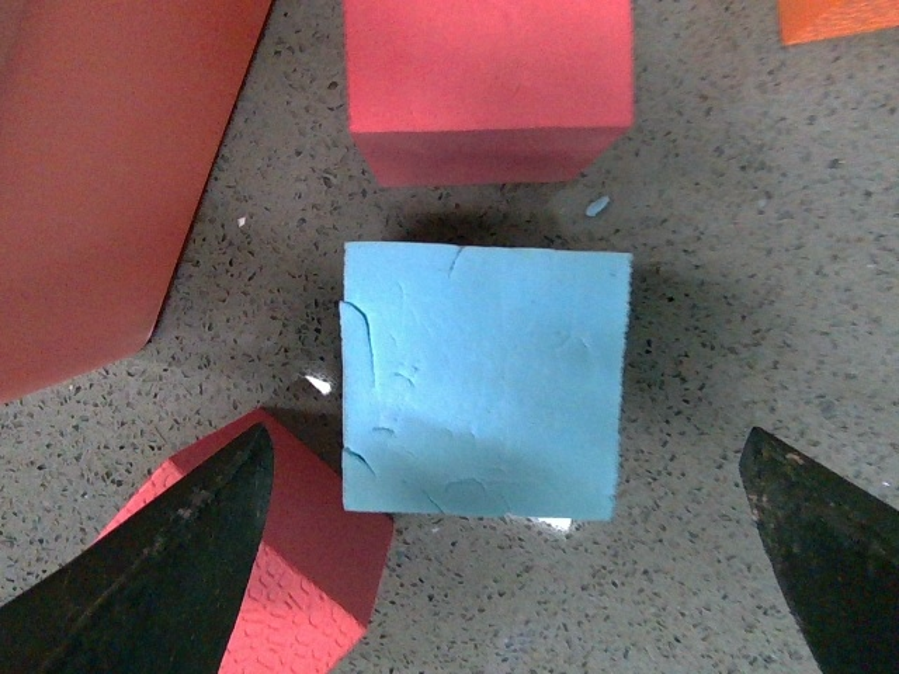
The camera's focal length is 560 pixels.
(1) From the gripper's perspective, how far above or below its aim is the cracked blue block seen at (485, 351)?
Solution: 0.7 cm up.
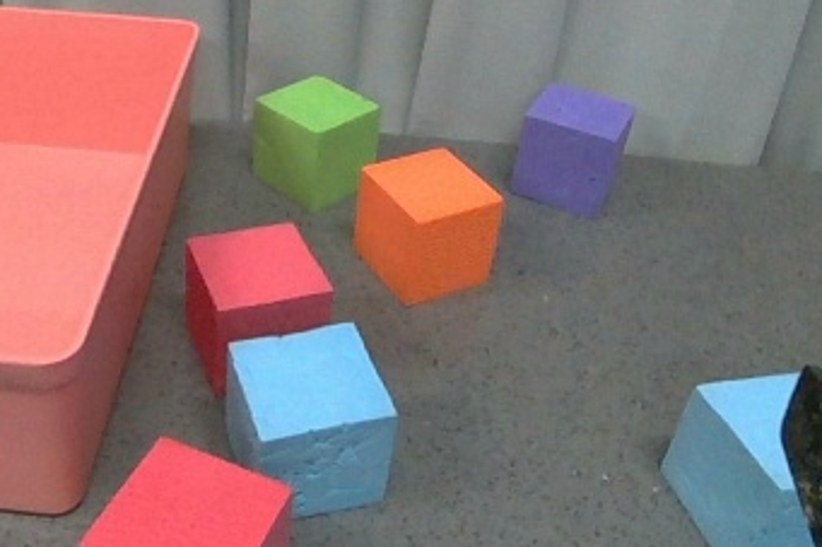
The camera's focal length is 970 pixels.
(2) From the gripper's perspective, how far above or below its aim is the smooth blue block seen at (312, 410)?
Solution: 20.4 cm down.
